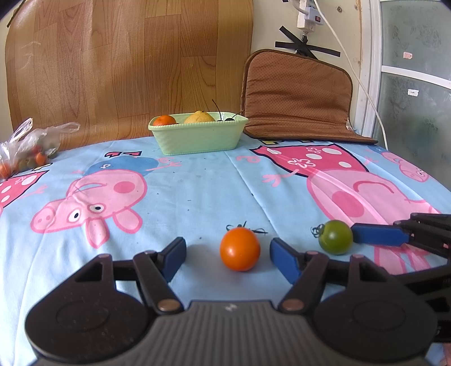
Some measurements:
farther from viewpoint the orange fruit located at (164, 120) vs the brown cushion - The brown cushion
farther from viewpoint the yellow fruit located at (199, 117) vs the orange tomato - The yellow fruit
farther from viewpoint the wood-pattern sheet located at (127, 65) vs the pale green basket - The wood-pattern sheet
